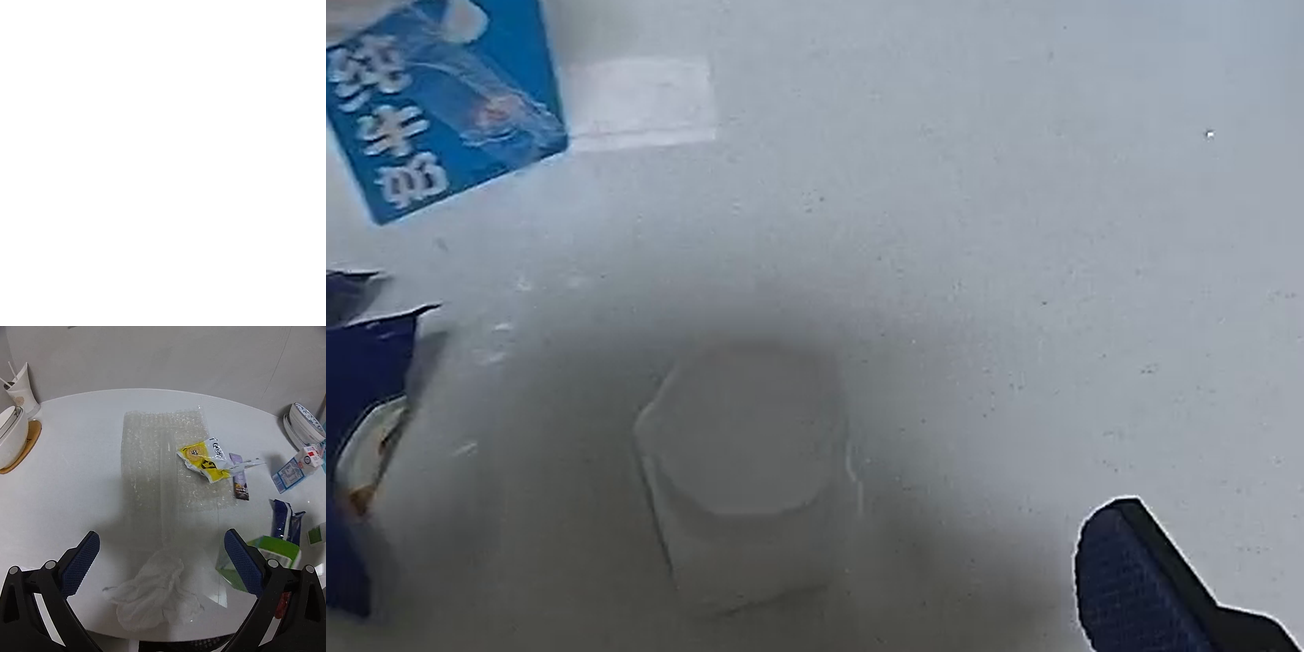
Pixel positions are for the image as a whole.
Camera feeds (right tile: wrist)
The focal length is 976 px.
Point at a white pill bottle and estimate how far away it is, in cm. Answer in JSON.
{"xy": [744, 467], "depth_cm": 17.0}
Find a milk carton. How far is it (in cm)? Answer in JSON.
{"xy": [421, 26], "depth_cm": 22.8}
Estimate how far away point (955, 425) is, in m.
0.243
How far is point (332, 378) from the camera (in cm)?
21.4
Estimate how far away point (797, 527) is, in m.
0.176
